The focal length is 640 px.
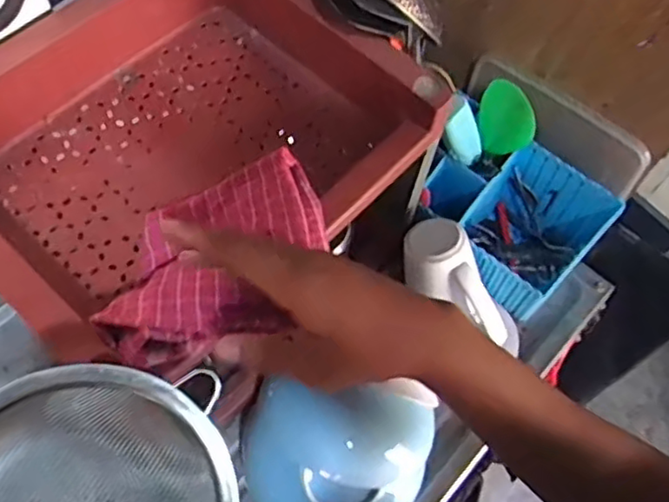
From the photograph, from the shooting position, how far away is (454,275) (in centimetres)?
62.9

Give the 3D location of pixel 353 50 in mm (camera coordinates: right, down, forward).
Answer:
(16, -173, 553)

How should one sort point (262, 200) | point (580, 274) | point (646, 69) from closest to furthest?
point (262, 200) < point (646, 69) < point (580, 274)

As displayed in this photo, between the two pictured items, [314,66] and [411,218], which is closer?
[314,66]

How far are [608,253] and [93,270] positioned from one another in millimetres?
581

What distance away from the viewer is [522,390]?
394 millimetres

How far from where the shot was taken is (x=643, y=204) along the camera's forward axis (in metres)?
0.80

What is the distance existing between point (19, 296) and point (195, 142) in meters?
0.22

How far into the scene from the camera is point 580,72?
60.4cm

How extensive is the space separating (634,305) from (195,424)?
65.1 cm

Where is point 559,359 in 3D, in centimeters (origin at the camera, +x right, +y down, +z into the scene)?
(26.4, 12.6, 74.9)

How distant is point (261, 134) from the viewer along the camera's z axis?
23.11 inches

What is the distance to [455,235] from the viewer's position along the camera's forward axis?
2.073ft

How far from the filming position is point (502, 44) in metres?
0.65

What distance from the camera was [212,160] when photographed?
1.878 feet

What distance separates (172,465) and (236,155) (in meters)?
0.30

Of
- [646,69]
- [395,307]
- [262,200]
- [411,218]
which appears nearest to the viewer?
[395,307]

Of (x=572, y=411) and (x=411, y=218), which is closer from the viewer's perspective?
(x=572, y=411)

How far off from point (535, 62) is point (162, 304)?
433 mm

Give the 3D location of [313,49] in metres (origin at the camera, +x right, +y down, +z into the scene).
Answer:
(-0.020, -0.188, 0.595)

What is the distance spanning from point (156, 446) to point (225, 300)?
0.11m

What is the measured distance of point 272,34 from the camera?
0.62 metres

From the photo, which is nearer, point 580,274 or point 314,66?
point 314,66
